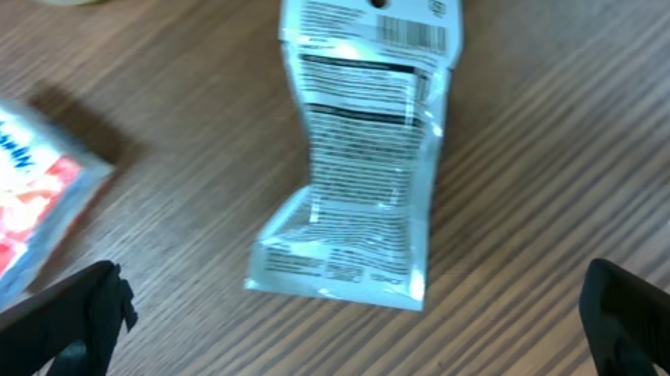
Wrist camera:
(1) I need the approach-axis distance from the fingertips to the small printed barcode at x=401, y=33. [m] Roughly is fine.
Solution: Approximately 0.12 meters.
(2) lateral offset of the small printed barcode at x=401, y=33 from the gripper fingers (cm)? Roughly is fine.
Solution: 2 centimeters to the right.
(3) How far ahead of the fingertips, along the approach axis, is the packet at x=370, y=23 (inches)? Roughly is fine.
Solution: Approximately 5 inches.
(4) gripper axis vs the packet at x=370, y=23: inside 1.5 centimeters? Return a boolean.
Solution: False
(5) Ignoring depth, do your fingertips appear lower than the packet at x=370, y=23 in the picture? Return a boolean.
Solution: True.
